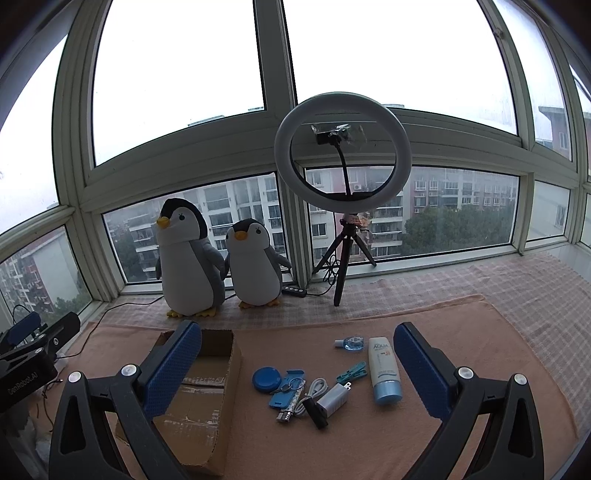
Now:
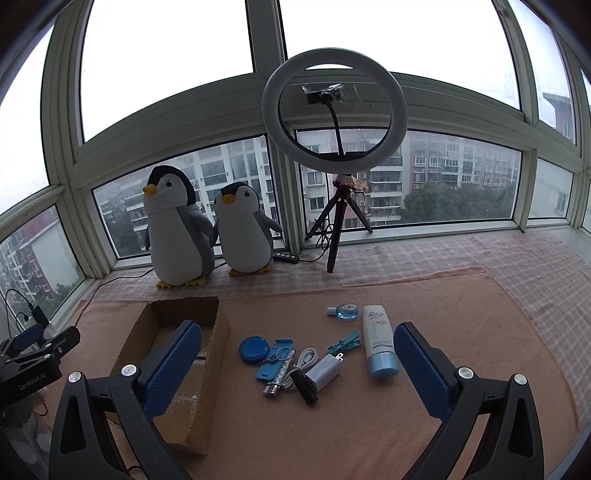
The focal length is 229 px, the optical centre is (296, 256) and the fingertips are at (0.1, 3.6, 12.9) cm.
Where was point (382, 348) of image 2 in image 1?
[386, 376]
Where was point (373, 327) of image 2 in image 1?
[378, 358]
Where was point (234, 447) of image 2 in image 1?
[250, 469]
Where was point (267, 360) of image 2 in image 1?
[280, 390]
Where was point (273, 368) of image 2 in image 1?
[286, 397]
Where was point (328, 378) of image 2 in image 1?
[337, 405]
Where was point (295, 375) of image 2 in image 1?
[306, 402]
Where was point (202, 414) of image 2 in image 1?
[221, 440]
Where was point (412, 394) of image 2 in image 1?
[413, 416]
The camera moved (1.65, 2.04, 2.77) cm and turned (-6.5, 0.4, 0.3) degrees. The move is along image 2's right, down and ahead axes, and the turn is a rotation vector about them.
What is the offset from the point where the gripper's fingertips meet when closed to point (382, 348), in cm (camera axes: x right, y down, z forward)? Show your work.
Match in image 1: (386, 376)
Lens distortion: too large to triangulate
Depth ≈ 29.4 cm
Right of the camera ≈ 12.3 cm
Down from the camera ≈ 13.2 cm
From the fingertips = (right, down, depth) - fingertips = (12.3, 13.2, 29.4) - (0.1, 3.6, 12.9) = (12.2, 9.6, 16.5) cm
If I closed now, would that point be between the fingertips? no
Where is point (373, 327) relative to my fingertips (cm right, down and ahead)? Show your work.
Match in image 1: (378, 358)
Lens distortion: too large to triangulate
Depth ≈ 33.4 cm
Right of the camera ≈ 12.2 cm
Down from the camera ≈ 11.2 cm
From the fingertips = (right, down, depth) - fingertips = (12.2, 11.2, 33.4) - (0.1, 3.6, 12.9) = (12.1, 7.6, 20.5) cm
If I closed now, would that point be between the fingertips? no
